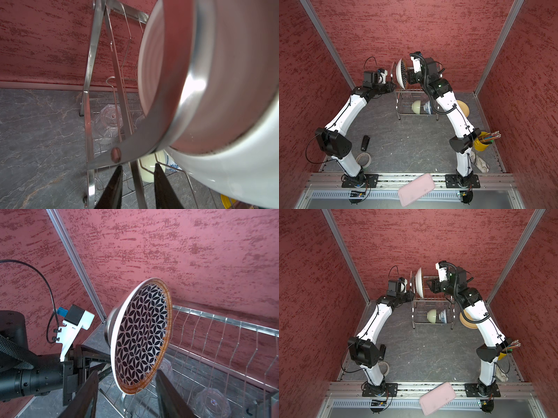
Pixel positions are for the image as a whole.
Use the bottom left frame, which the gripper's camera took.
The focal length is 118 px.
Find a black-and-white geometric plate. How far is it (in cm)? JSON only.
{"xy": [141, 335], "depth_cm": 25.7}
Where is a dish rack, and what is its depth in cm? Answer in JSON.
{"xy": [231, 323], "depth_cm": 24.6}
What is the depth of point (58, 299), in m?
0.618
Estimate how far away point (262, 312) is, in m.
0.290
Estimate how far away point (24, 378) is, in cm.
17.3
